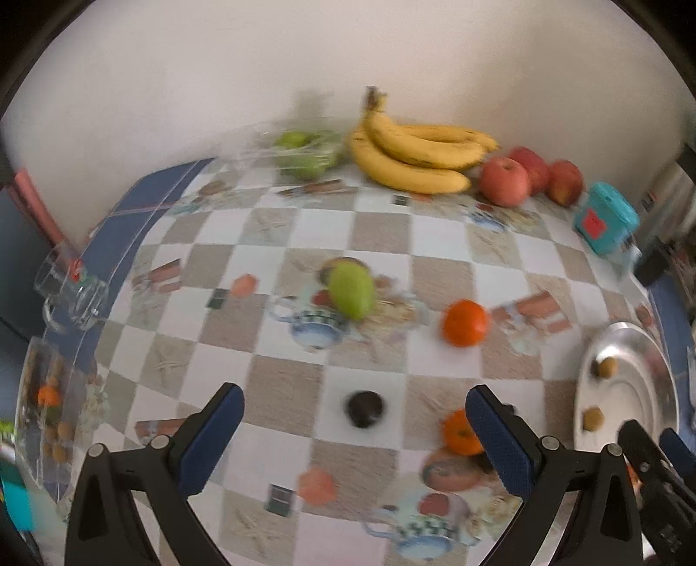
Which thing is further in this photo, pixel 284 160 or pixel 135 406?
pixel 284 160

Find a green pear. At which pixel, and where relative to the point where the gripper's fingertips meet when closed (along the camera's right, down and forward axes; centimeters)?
[351, 291], offset (0.0, -4.7, 8.4)

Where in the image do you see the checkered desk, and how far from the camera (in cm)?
(379,227), 29.0 cm

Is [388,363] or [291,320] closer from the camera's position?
[388,363]

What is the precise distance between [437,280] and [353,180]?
19.6 cm

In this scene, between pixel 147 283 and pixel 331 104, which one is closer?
pixel 147 283

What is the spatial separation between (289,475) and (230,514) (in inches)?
2.64

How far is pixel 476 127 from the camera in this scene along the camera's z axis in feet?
1.10

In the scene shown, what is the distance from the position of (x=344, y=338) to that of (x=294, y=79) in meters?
0.42

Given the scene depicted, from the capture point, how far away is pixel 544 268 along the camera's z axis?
10.01 inches

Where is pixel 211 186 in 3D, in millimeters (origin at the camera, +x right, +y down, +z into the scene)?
(-236, -200, 370)

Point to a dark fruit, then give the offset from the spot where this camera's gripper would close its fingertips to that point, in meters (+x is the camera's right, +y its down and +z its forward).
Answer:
(364, 408), offset (0.009, 0.036, 0.047)

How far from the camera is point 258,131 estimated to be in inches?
14.51

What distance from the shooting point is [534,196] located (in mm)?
330

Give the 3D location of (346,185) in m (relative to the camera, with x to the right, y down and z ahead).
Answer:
(-0.009, -0.164, 0.338)

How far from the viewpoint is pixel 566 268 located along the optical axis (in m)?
0.25

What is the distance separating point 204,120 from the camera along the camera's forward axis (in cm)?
36.9

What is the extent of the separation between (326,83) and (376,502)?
1.740 feet

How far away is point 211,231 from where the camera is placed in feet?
0.99

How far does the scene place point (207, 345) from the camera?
0.23 meters
